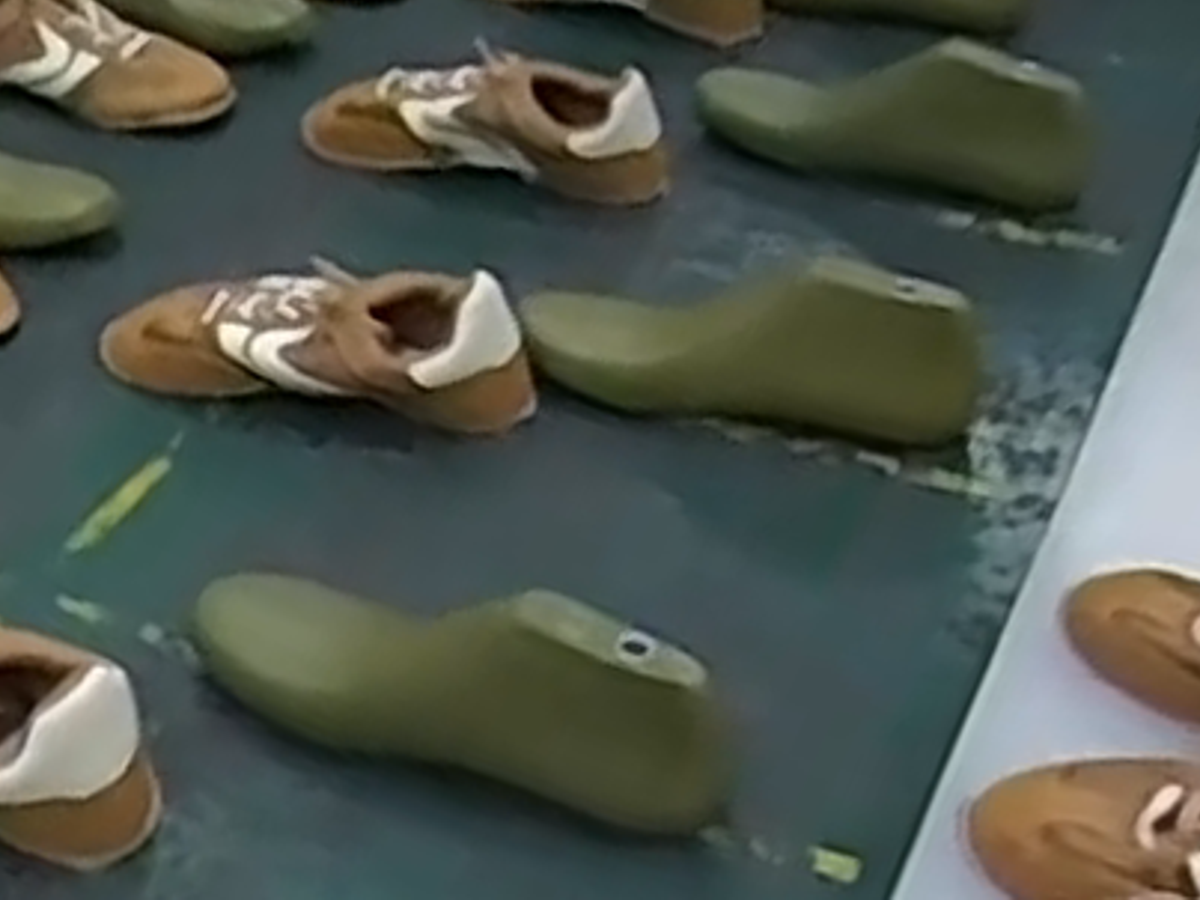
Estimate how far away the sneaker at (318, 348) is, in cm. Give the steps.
Edges: (100, 334), (530, 362)
Physical size across the view ≈ 23.0 cm
Size in pixels = √((530 - 100)² + (362 - 334)²) = 431 px
Focal length ≈ 2050 px
Distance from the camera = focal length × physical size / size in pixels = 2050 × 23.0 / 431 = 109.4 cm
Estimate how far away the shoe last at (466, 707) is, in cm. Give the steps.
Edges: (196, 599), (728, 748)
Physical size across the view ≈ 23.1 cm
Size in pixels = √((728 - 196)² + (748 - 599)²) = 552 px
Distance from the camera = focal length × physical size / size in pixels = 2050 × 23.1 / 552 = 85.8 cm
